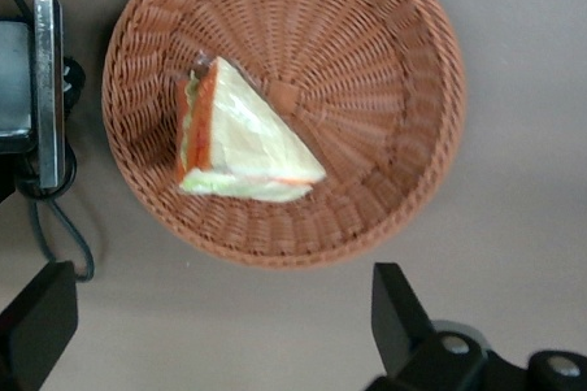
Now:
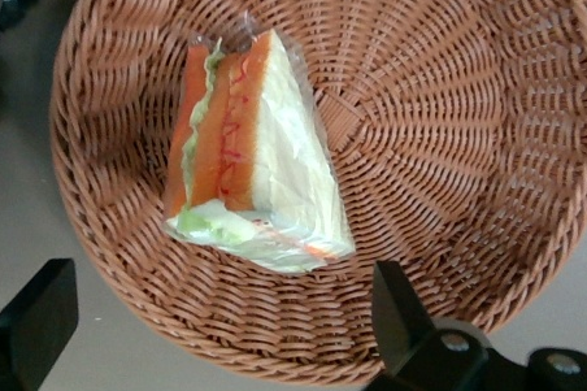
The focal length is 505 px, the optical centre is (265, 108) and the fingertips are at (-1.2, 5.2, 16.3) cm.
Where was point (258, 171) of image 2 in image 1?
[213, 147]
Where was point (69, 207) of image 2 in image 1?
[139, 198]
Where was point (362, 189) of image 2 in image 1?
[318, 133]
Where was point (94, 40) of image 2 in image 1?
[119, 99]
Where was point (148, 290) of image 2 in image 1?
[202, 233]
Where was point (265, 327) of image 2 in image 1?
[285, 239]
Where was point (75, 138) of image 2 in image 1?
[129, 157]
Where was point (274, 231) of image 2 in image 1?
[240, 176]
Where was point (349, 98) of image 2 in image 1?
[285, 79]
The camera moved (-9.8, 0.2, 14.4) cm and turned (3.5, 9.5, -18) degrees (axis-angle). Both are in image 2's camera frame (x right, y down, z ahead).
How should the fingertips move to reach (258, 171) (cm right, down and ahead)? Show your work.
Same point in image 1: (213, 147)
Lens distortion: small
Corrected for the turn = (213, 147) rotated by (-3.5, -9.5, 18) degrees = (112, 147)
Parallax in x = 112 − 258 = -146 px
Pixels from centre = 112 − 265 = -153 px
Depth = (focal length × move right − pixels from centre × move ahead) / parallax = (505 × (-9.8) − (-153) × 14.4) / (-146) = (-4949 − (-2203.2)) / (-146) = -2745.8 / (-146) = 18.8 cm
Right of the camera = (x − centre x) × depth / focal length = (258 − 265) × 18.8 / 505 = -0.3 cm
Down from the camera = (y − centre y) × depth / focal length = (171 − 108) × 18.8 / 505 = 2.3 cm
Offset = (right, down, depth) − fingertips = (-0.3, 2.3, 18.8) − (-1.2, 5.2, 16.3) = (0.9, -2.9, 2.5) cm
If I closed now, would that point be between the fingertips? no
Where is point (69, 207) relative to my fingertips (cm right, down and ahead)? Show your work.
Same point in image 1: (139, 198)
Lens distortion: small
Corrected for the turn = (139, 198) rotated by (-3.5, -9.5, 18) degrees = (16, 176)
Parallax in x = 16 − 69 = -53 px
Pixels from centre = 16 − 265 = -249 px
Depth = (focal length × move right − pixels from centre × move ahead) / parallax = (505 × (-9.8) − (-249) × 14.4) / (-53) = (-4949 − (-3585.6)) / (-53) = -1363.4 / (-53) = 25.7 cm
Right of the camera = (x − centre x) × depth / focal length = (69 − 265) × 25.7 / 505 = -10.0 cm
Down from the camera = (y − centre y) × depth / focal length = (207 − 108) × 25.7 / 505 = 5.0 cm
Offset = (right, down, depth) − fingertips = (-10.0, 5.0, 25.7) − (-1.2, 5.2, 16.3) = (-8.8, -0.2, 9.4) cm
If I closed now, would that point be between the fingertips? no
